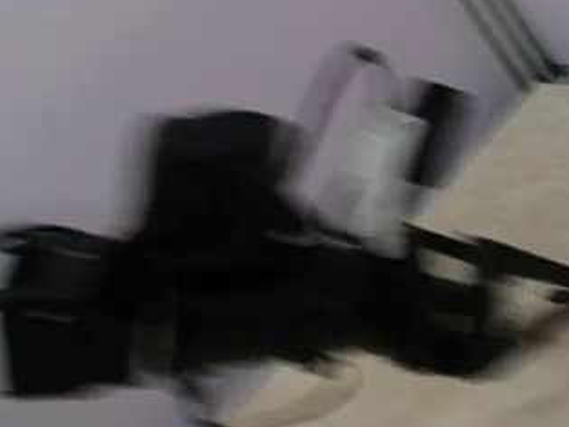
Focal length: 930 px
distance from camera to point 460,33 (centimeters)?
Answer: About 95.6 centimeters.
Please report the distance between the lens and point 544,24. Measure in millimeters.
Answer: Point 544,24 sits about 922 millimeters away.
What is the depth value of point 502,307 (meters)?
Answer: Depth: 0.420 meters.
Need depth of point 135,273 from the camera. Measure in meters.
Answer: The camera is 0.427 meters from point 135,273.
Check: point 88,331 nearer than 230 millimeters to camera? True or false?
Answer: false
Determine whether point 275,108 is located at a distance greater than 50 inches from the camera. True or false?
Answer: false
